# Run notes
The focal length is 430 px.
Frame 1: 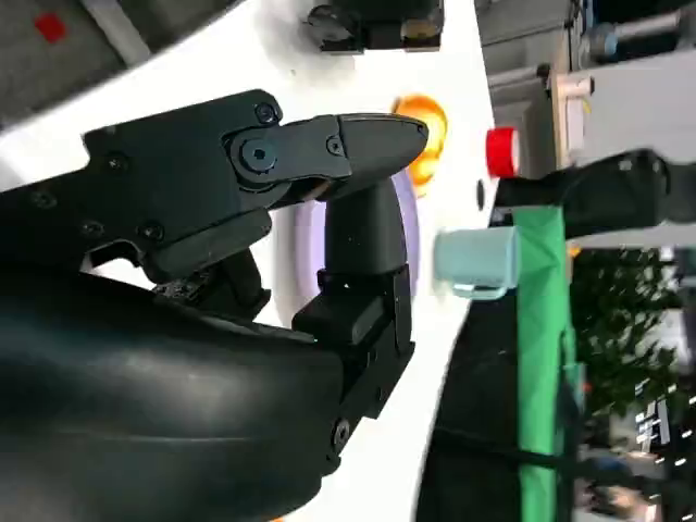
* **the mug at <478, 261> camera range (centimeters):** 52
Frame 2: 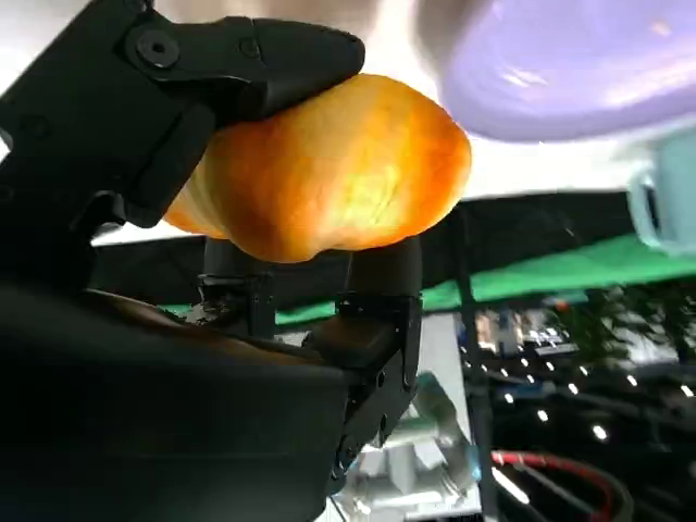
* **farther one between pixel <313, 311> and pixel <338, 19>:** pixel <313, 311>
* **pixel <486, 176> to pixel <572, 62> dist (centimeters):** 20
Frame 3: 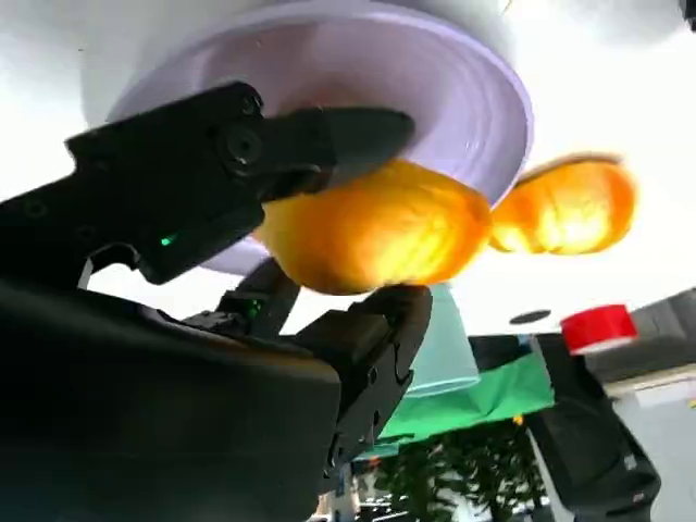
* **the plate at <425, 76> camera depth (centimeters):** 17
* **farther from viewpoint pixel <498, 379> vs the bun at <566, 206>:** pixel <498, 379>
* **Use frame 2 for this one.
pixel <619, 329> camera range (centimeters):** 362
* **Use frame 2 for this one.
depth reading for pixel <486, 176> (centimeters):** 40
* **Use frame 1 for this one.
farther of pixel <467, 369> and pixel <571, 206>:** pixel <571, 206>
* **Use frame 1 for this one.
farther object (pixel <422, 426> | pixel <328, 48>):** pixel <422, 426>
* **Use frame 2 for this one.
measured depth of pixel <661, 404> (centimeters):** 400
